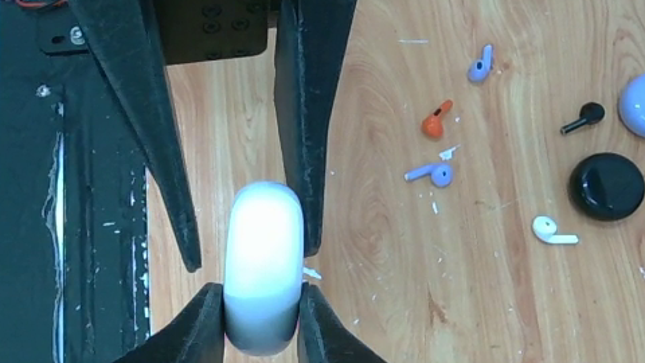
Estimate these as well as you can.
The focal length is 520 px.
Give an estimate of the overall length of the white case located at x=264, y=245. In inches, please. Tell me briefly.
1.8 inches end to end.
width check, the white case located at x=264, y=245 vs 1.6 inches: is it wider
No.
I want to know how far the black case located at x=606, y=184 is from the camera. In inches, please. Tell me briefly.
Roughly 14.1 inches from the viewpoint.
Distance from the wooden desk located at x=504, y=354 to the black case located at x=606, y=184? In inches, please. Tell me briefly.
About 5.4 inches apart.
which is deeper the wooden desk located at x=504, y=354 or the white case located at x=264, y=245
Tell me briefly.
The wooden desk is the more distant one.
